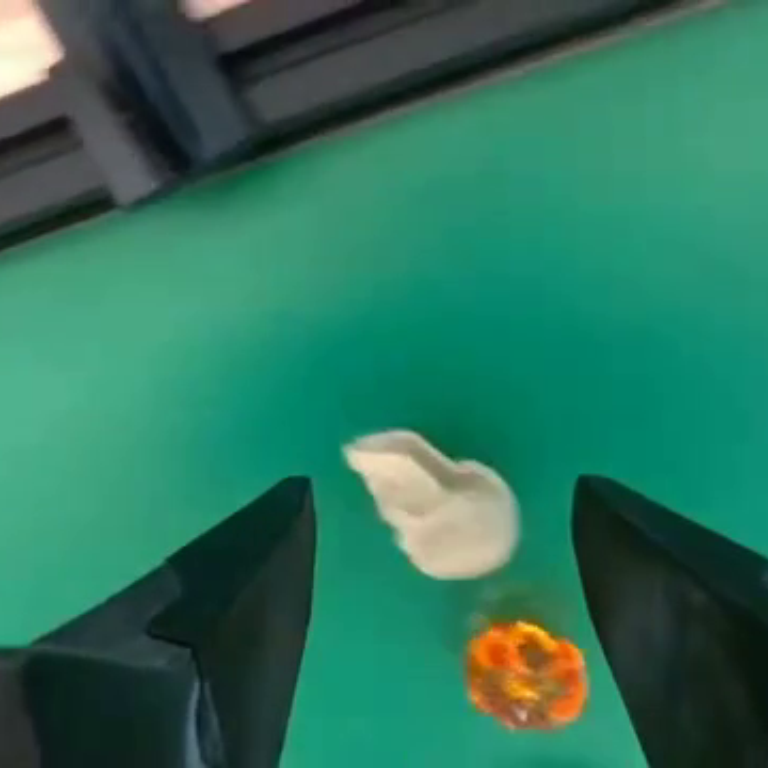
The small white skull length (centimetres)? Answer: The longest measurement of the small white skull is around 2.9 cm.
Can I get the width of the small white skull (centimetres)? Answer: From the image, the width of the small white skull is estimated at 1.9 cm.
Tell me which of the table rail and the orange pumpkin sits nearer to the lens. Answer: Of the table rail and the orange pumpkin, nearest the camera position is the table rail.
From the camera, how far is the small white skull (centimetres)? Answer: Seen from the camera, the small white skull lies at a depth of 11.5 cm.
